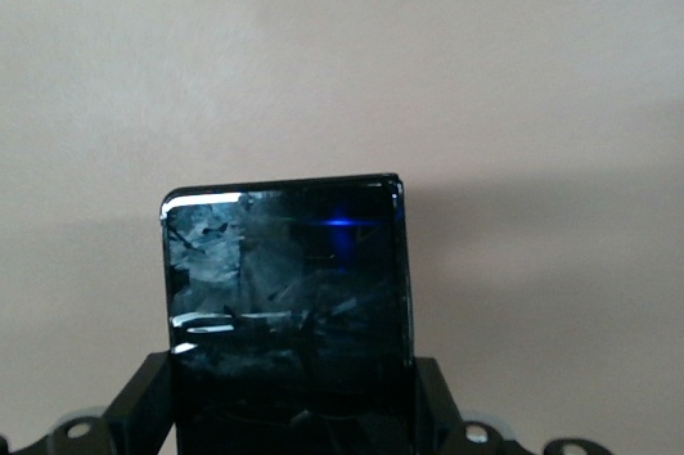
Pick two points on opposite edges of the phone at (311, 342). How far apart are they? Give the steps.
True size ≈ 7.2 cm
Edge pixels: (171, 352), (412, 336)
Size in pixels = √((412 − 171)² + (352 − 336)²) = 242 px
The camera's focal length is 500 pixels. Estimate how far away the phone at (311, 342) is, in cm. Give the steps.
Distance from the camera = focal length × true size / size in pixels = 500 × 7.2 / 242 = 14.9 cm
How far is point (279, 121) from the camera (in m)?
0.260
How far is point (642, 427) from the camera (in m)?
0.282
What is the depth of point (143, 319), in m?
0.274
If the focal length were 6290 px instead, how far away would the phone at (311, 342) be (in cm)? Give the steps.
Distance from the camera = focal length × true size / size in pixels = 6290 × 7.2 / 242 = 187.1 cm
